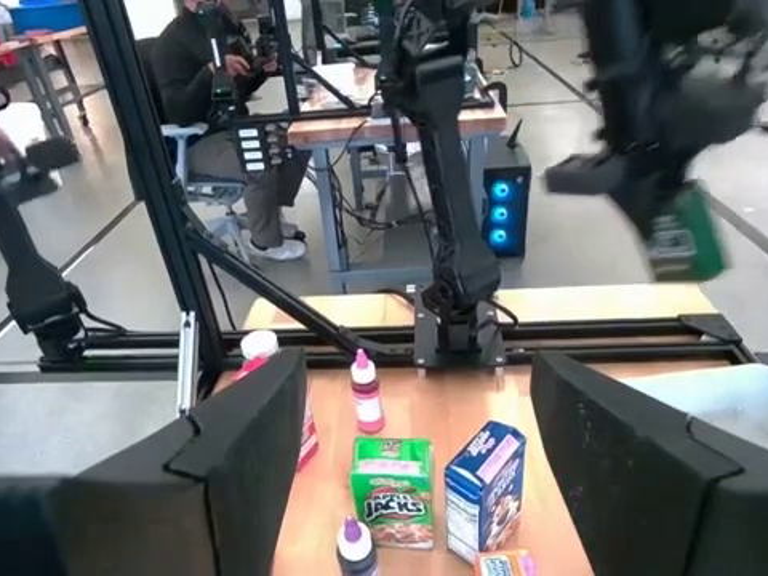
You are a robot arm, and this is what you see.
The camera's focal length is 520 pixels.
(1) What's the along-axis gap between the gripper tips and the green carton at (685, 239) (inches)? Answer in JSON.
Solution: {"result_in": 12.2}
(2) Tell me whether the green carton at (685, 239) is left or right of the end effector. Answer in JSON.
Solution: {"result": "right"}
